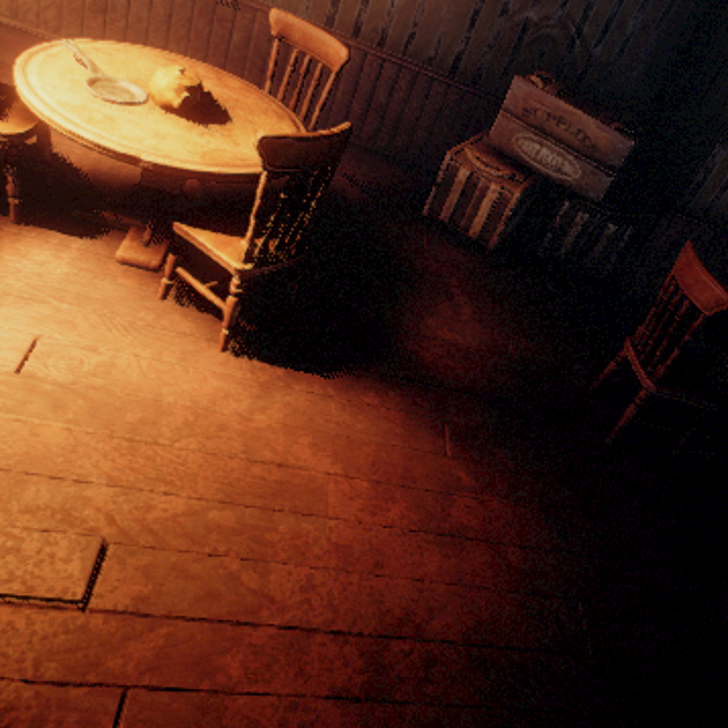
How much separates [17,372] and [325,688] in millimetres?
1834

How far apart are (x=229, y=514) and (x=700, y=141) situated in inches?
179

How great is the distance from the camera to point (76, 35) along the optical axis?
5.55 meters

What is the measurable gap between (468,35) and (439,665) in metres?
4.94

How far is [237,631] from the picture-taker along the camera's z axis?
2.46 m

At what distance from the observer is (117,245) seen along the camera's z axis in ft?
12.7

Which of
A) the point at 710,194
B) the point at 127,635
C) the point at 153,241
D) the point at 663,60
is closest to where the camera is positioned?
the point at 127,635

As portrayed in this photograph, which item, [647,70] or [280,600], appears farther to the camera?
[647,70]

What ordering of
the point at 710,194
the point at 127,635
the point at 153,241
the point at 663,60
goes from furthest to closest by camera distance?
the point at 663,60 > the point at 710,194 > the point at 153,241 > the point at 127,635

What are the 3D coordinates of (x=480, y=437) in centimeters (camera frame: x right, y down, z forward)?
(66, 40, 357)

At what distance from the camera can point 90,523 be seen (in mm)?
2623

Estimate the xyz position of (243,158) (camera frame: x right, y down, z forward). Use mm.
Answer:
(-576, -1038, 3357)

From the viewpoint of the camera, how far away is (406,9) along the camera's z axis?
5303mm

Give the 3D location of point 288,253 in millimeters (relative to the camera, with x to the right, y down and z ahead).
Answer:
(-356, -563, 3368)

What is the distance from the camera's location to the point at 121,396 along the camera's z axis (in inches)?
122

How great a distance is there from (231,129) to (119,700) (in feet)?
8.67

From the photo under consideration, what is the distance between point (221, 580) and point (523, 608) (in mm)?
1267

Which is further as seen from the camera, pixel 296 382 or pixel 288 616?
pixel 296 382

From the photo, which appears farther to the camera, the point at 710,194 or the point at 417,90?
the point at 417,90

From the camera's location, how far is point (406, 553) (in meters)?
2.88

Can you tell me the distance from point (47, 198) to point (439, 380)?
8.05 ft

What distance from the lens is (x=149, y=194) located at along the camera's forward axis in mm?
3850

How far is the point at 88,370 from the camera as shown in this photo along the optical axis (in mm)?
3157
